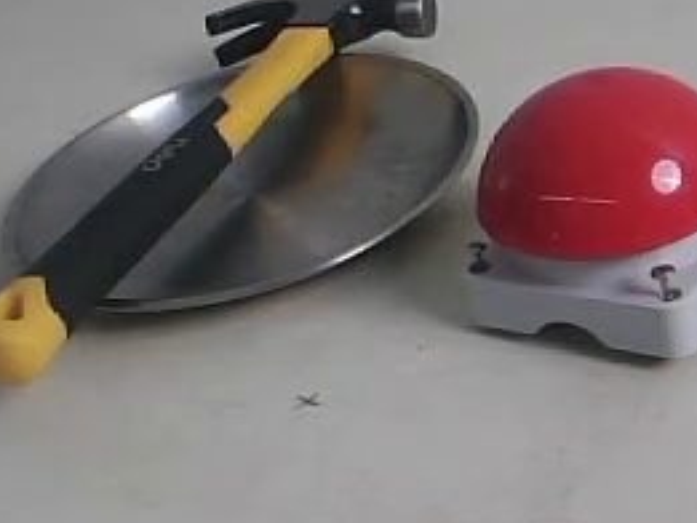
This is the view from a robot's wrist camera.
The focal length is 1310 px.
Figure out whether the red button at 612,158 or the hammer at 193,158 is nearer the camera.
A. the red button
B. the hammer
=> A.
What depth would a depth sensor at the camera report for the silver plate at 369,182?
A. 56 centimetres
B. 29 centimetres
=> A.
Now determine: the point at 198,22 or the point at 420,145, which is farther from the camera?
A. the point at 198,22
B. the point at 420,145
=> A.
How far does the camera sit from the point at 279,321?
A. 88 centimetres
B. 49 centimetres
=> B.
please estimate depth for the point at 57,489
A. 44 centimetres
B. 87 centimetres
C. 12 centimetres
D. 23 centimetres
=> A.
